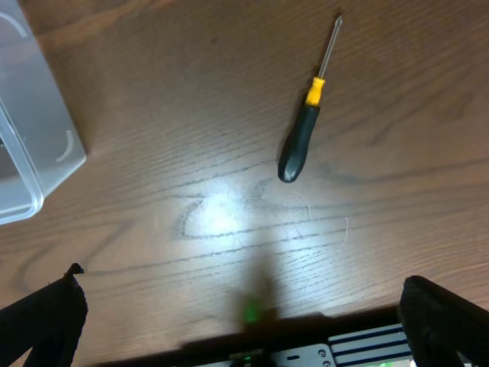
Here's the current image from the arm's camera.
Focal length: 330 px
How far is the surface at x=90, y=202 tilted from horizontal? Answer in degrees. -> 0
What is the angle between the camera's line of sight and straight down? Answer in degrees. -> 24
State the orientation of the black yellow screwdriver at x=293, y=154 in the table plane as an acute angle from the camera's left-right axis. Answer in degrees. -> 75
